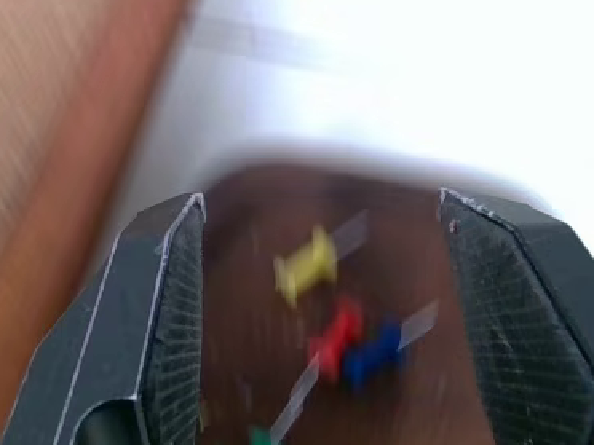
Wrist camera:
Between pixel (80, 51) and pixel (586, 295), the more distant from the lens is pixel (80, 51).
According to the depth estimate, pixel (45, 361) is 2.4 inches from the camera.
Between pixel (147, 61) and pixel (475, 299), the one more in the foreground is pixel (475, 299).
